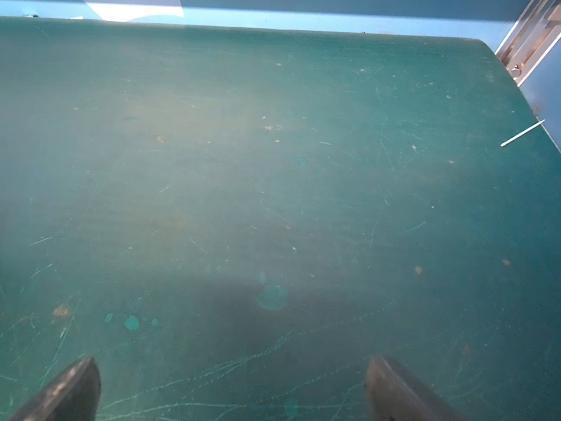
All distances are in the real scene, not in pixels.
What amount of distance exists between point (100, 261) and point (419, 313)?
0.206 meters

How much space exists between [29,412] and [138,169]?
0.192 metres

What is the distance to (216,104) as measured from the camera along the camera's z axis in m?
0.283

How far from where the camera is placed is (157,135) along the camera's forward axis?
0.249m

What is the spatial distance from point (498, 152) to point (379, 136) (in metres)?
0.100

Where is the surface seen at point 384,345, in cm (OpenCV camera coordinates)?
(5.8, 7.3, 18.0)

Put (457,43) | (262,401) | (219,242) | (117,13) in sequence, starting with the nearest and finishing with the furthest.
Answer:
(262,401) → (219,242) → (117,13) → (457,43)

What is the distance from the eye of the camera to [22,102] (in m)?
0.250

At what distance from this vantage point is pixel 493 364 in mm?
186

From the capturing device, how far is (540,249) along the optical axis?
0.238 meters

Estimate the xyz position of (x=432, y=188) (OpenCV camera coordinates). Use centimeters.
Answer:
(11.6, -1.6, 25.7)

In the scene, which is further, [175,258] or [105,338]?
[175,258]

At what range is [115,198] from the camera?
205 millimetres

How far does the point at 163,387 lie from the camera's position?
5.74 inches

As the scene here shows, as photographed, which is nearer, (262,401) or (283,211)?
(262,401)

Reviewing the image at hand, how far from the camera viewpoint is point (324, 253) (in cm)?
20.7

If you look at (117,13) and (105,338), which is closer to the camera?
(105,338)

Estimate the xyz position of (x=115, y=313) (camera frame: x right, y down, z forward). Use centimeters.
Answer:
(-10.1, 5.8, 16.1)

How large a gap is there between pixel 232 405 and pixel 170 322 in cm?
5.5

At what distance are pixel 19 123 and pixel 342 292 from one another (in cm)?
31.1

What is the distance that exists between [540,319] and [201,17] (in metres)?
0.426

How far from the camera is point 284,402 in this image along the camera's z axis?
0.505 ft

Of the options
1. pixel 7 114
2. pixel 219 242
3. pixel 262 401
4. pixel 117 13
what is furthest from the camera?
pixel 117 13
